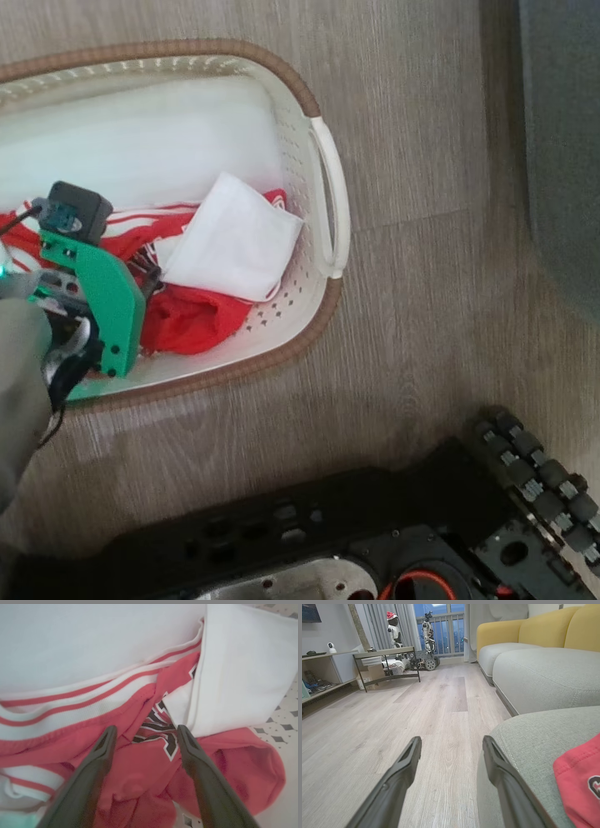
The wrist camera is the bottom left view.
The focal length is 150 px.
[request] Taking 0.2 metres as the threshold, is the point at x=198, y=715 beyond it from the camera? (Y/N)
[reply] N.
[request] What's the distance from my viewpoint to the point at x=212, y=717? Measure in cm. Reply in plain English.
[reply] The distance between the lens and the point at x=212, y=717 is 11.5 centimetres.
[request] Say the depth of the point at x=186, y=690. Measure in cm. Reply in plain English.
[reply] The point at x=186, y=690 is at a depth of 11.5 centimetres.
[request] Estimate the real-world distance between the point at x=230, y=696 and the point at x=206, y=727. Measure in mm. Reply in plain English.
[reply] The point at x=230, y=696 and the point at x=206, y=727 are 32 millimetres apart.
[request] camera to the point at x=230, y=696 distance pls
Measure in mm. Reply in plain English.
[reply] The camera sees the point at x=230, y=696 at a depth of 118 millimetres.
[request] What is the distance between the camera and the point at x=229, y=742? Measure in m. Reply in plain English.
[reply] From where the picture was taken, the point at x=229, y=742 is about 0.117 metres away.
